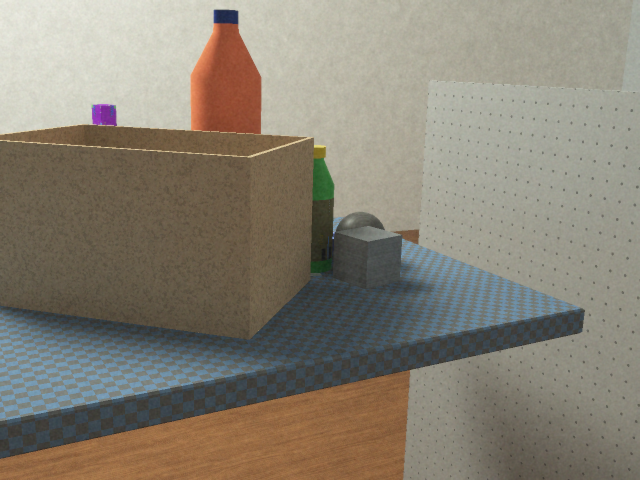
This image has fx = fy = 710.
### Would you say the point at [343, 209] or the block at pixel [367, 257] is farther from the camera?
point at [343, 209]

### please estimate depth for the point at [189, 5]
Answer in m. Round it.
4.1

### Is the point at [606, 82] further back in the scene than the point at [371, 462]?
yes

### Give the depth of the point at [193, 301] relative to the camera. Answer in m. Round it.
0.7

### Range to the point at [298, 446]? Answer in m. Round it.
2.2

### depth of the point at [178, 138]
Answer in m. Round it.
0.8

